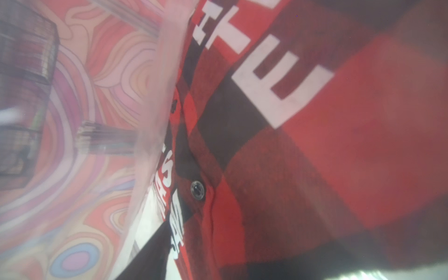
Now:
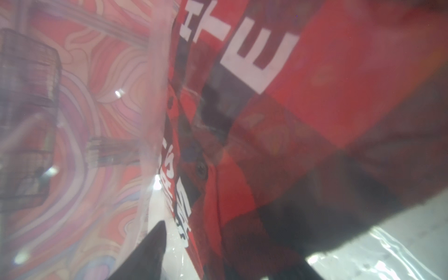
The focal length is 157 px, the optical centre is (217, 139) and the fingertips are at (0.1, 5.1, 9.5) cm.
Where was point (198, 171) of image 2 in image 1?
[194, 190]
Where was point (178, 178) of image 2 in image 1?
[174, 189]
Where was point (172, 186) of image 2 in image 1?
[167, 194]
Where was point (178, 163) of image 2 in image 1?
[174, 174]
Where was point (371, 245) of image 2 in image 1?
out of view
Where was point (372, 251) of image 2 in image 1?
out of view
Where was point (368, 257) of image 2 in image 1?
out of view
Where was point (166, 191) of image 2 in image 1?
[160, 197]
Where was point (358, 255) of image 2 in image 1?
out of view
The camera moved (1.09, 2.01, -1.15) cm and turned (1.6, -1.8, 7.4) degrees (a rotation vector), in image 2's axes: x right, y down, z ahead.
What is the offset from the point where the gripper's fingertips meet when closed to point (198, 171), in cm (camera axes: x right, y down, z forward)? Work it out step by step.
Same point in image 1: (194, 190)
Lens distortion: small
Without the rotation = (194, 190) rotated by (-1.6, 1.8, -7.4) degrees = (206, 197)
Shift in y = 197 - 171 = 26 px
Pixels from centre = 197 - 139 = 58 px
Depth = (focal length * move down - pixels from centre * move ahead) / shift = (157 * 2.01 - 58 * (-1.15)) / 26 = (315.57 - (-66.7)) / 26 = 382.27 / 26 = 14.7 cm
Right of the camera: about -1.7 cm
Down from the camera: about 2.8 cm
From the fingertips = (right, down, depth) - fingertips = (-1.7, 2.8, 14.7) - (0.1, 5.1, 9.5) = (-1.8, -2.3, 5.2) cm
Between the fingers? no
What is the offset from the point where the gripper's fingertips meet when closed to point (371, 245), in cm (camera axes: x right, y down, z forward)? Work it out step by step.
Same point in image 1: out of view, so can't triangulate
Depth by eye: about 12.2 cm
Right of the camera: about 12.0 cm
Down from the camera: about 7.7 cm
From the fingertips = (right, down, depth) - fingertips = (12.0, 7.7, 12.2) - (0.1, 5.1, 9.5) = (11.9, 2.6, 2.7) cm
Between the fingers? no
